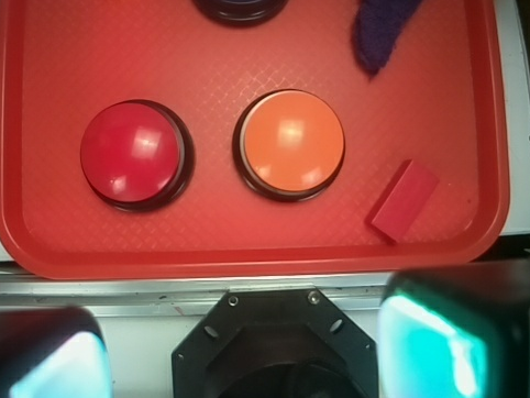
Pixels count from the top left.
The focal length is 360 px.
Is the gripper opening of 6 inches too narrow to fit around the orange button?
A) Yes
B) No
B) No
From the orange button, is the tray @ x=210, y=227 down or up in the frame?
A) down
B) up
A) down
